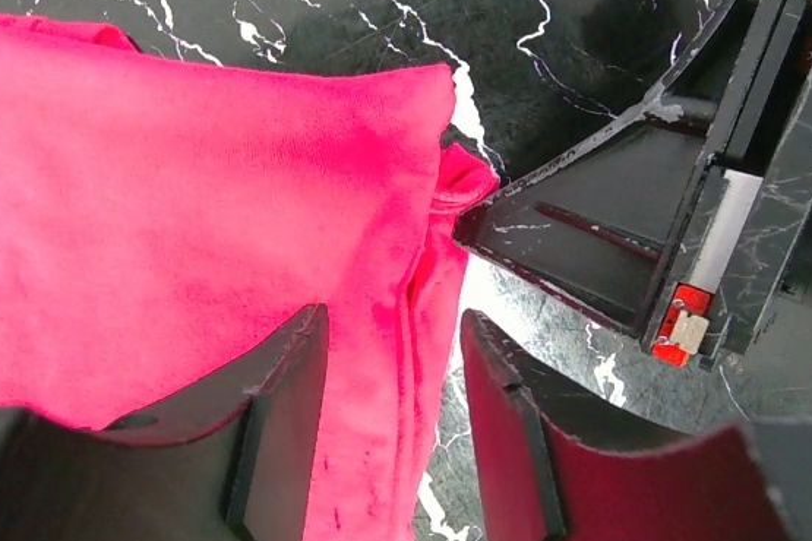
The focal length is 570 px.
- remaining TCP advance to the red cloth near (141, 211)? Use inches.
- 1.8 inches
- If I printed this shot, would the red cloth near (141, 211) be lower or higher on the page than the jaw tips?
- Higher
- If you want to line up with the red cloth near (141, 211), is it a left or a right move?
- Left
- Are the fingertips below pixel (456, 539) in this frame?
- No
